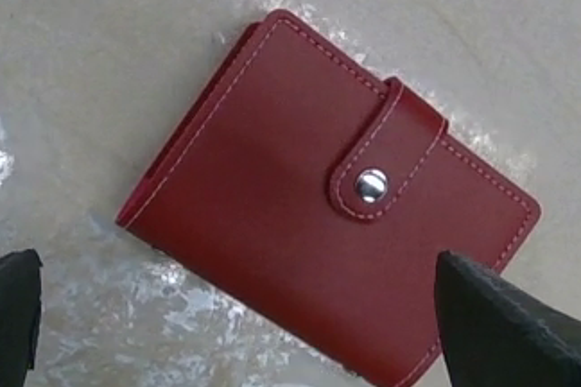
Input: Distance from the end of the fingers to the wallet at (311,187), please. Use m.
Output: 0.056m
Input: The silver snap at (372,187) is on the left or the right of the end effector?
Output: right
Input: What's the approach distance from the fingertips to the silver snap at (372,187)? Use m.
Output: 0.044m
